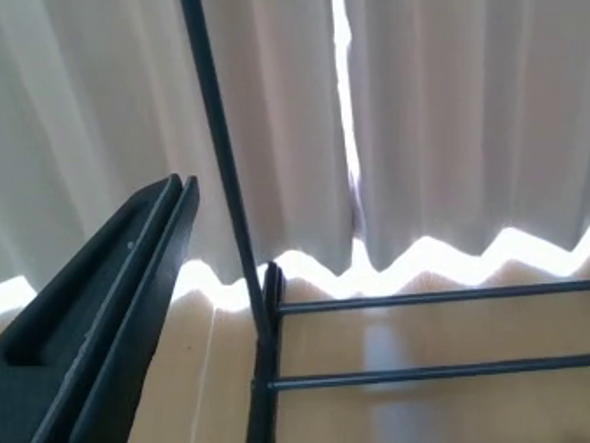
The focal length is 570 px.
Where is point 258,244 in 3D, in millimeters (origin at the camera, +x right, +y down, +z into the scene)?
(-70, 43, 1135)

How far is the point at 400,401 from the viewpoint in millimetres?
901

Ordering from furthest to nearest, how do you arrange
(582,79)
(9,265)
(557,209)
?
(9,265) > (557,209) > (582,79)

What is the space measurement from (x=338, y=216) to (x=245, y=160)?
19.3cm

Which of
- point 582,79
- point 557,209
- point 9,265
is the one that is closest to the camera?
point 582,79

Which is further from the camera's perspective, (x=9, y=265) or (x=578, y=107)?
(x=9, y=265)

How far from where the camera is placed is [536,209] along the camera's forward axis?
1049mm

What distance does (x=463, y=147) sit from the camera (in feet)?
3.156

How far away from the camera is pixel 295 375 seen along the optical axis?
0.971 metres

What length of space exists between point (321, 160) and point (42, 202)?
532mm

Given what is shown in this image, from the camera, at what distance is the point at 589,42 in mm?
826

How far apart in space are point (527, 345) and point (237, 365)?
49.7cm

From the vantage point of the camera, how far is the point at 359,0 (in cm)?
79.8

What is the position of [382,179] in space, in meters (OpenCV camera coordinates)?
(0.152, -0.074, 0.998)

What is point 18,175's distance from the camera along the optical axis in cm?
107.4

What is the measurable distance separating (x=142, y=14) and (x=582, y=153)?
29.21 inches

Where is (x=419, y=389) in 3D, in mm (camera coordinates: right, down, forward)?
(199, 269, 911)

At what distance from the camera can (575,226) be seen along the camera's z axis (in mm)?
1036

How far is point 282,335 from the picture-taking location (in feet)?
3.428

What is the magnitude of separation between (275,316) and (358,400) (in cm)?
22.7

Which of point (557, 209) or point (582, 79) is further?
point (557, 209)

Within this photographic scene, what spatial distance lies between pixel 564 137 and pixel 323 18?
459mm
